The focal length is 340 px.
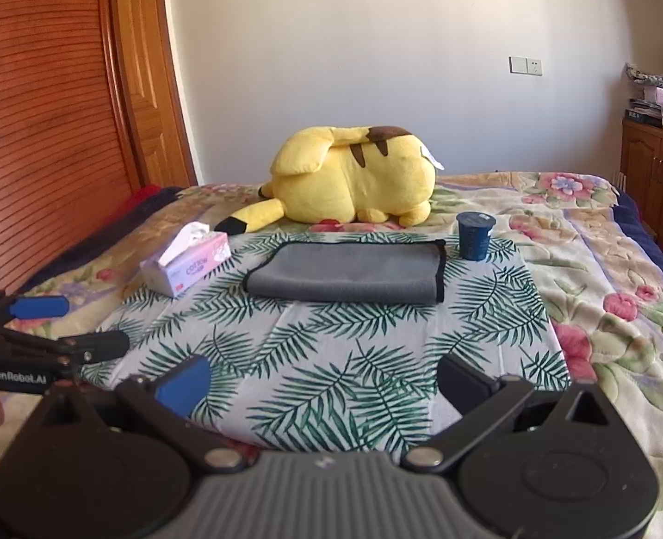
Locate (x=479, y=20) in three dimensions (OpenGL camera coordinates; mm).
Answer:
(667, 1126, -1129)

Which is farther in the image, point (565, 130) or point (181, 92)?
point (181, 92)

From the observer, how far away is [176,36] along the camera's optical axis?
1.490 m

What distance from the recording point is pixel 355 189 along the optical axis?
0.710 meters

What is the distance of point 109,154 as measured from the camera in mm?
808

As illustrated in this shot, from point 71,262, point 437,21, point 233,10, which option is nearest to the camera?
point 71,262

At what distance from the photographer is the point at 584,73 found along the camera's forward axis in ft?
3.528

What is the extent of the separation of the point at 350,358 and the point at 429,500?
320 millimetres

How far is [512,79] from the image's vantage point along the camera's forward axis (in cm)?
123.0

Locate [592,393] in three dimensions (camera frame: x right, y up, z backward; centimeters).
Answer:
(7.0, -3.2, -6.7)

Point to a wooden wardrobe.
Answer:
(37, 127)

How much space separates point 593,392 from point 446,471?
5.1 cm

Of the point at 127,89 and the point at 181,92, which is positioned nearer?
the point at 127,89

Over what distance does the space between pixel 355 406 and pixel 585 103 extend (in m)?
1.727

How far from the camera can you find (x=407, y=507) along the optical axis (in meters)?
0.043

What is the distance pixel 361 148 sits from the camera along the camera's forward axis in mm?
702

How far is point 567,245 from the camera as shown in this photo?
54.7 cm

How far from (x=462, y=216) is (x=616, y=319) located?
0.956ft
